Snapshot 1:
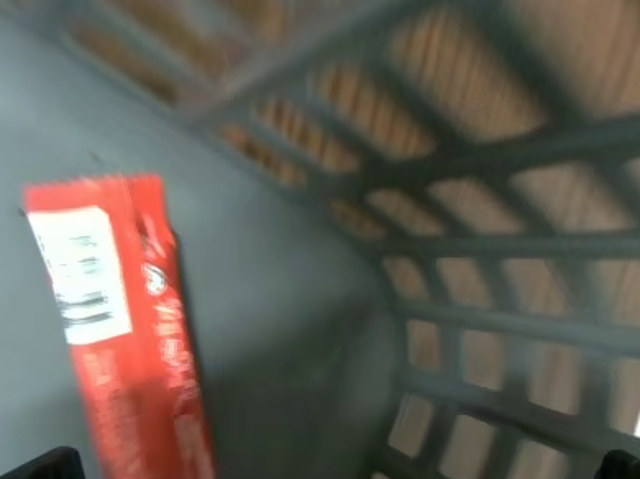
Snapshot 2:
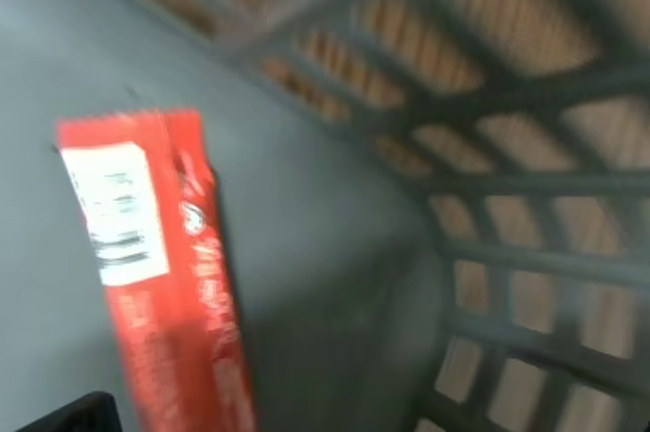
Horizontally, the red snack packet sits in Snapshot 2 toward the left.
